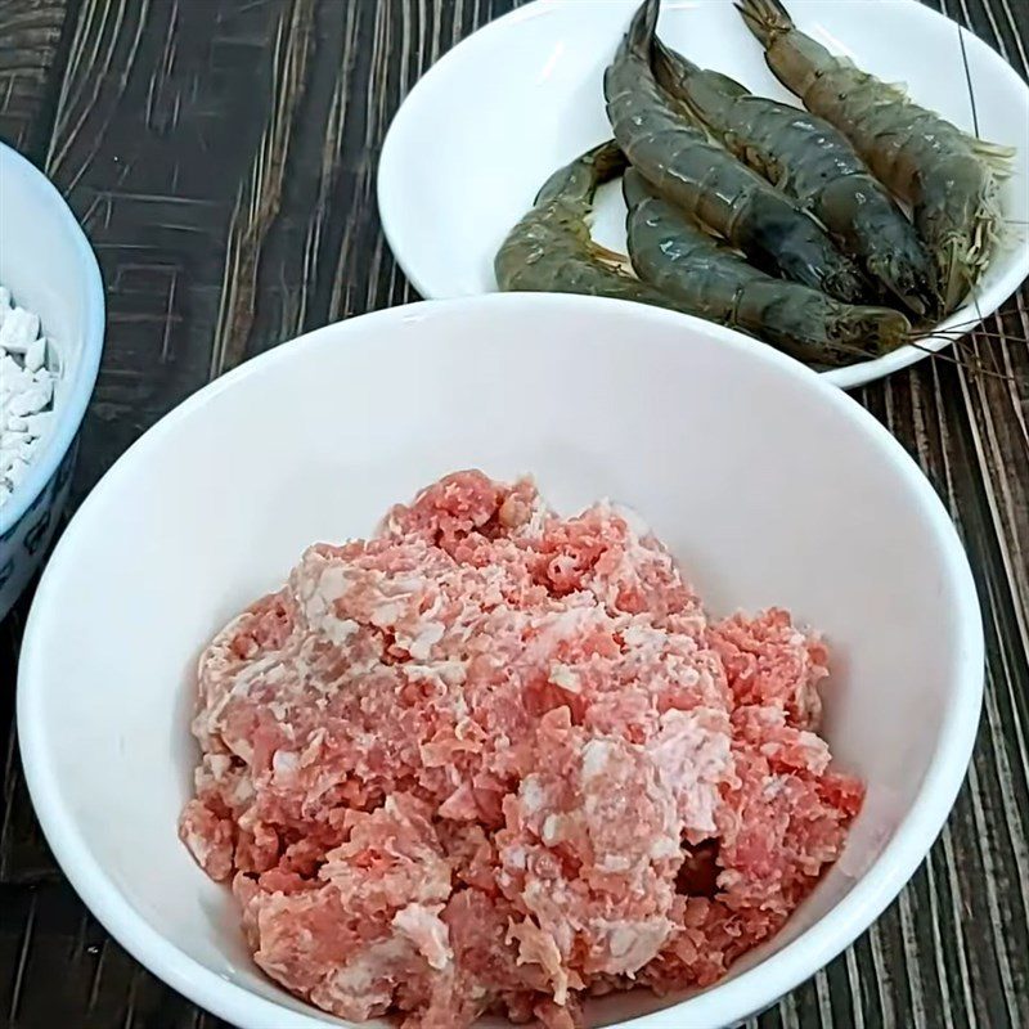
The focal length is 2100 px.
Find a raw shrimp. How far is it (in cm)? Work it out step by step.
Pixel: (749, 290)
Edge pixels: (628, 225), (877, 354)
Apparent span = √((877 − 628)² + (354 − 225)²) = 280 px
Actual span ≈ 8.5 cm
Depth = focal length × actual span / apparent span = 2100 × 8.5 / 280 = 63.8 cm
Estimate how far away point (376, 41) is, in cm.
73.3
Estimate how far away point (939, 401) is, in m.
0.606
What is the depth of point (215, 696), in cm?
48.9
